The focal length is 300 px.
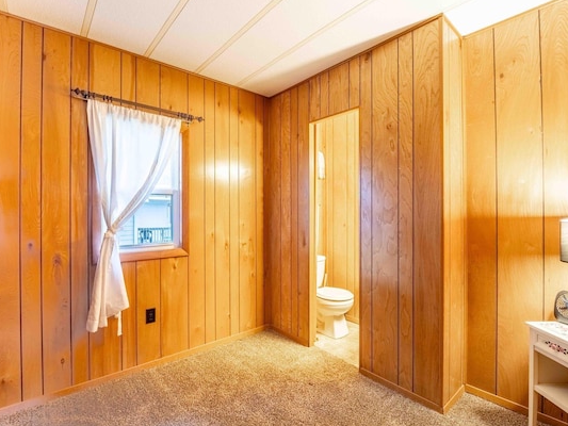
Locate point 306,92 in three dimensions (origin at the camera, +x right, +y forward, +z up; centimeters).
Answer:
(19, 274, 110)

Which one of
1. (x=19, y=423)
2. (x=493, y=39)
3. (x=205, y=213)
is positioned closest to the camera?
(x=19, y=423)

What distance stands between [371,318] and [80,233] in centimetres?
215

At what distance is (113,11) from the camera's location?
5.60ft

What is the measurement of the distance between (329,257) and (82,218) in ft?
8.53

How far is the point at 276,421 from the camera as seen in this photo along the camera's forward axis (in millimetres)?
1742

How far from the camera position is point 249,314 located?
9.73ft

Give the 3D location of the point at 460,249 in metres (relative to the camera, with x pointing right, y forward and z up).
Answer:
(1.17, 2.06, -0.25)

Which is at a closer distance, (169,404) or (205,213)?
(169,404)

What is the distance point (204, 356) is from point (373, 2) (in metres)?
2.79

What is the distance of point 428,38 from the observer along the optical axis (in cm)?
192

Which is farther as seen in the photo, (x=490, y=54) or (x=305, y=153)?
(x=305, y=153)

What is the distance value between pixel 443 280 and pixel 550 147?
3.19ft

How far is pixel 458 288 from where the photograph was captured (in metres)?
2.03

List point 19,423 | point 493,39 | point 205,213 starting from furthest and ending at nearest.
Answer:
point 205,213, point 493,39, point 19,423

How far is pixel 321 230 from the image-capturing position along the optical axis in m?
3.67

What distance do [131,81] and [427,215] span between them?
2295 mm

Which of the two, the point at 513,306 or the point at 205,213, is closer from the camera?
the point at 513,306

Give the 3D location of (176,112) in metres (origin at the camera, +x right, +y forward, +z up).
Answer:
(-0.89, 2.41, 0.83)

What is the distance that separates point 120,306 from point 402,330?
76.2 inches

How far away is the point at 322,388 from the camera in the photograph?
2095 mm

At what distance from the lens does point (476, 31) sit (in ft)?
6.81

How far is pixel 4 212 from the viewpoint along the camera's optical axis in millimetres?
1695
